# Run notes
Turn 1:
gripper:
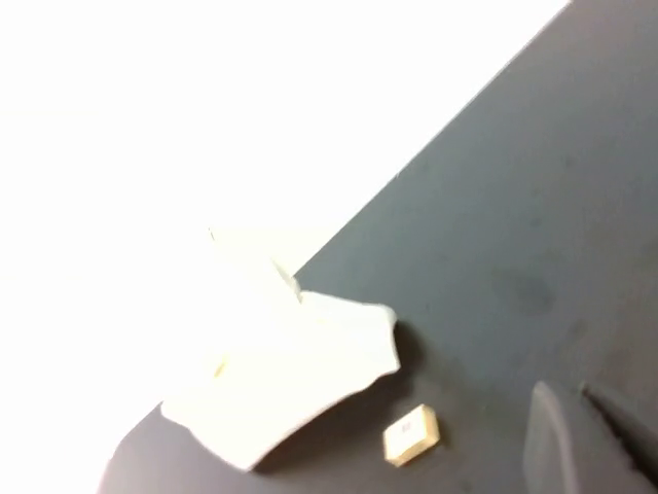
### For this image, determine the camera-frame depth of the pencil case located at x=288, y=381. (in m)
approx. 0.485 m

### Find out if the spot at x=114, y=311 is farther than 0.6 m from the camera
yes

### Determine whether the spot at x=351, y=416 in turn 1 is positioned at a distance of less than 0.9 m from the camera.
yes

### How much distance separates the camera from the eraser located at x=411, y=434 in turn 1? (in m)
approx. 0.402 m

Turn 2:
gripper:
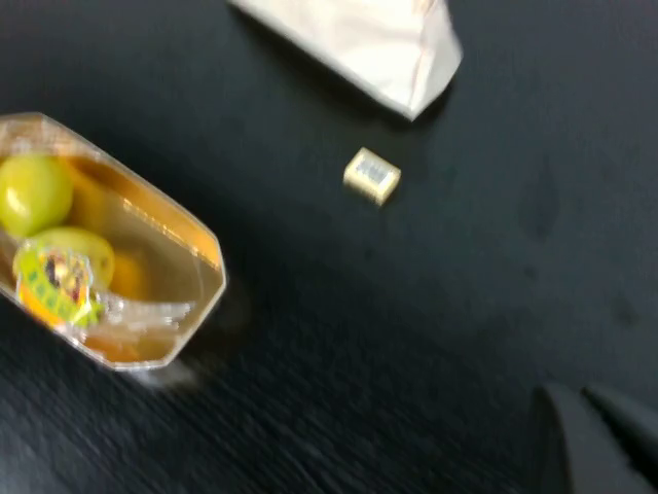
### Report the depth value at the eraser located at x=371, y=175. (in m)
approx. 0.442 m

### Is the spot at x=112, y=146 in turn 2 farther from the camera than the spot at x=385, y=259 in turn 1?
no

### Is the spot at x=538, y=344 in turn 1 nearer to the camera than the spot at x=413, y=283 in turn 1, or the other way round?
the spot at x=538, y=344 in turn 1

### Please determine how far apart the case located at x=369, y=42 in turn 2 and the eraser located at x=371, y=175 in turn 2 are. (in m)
approx. 0.097 m

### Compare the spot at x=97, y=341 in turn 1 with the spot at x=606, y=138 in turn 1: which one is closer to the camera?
the spot at x=606, y=138 in turn 1

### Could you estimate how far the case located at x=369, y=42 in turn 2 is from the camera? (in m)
approx. 0.452 m

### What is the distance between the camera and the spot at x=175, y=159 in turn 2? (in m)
approx. 0.453 m

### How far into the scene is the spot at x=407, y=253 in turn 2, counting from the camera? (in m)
approx. 0.428 m

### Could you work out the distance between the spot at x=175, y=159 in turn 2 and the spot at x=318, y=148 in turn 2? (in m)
approx. 0.104 m

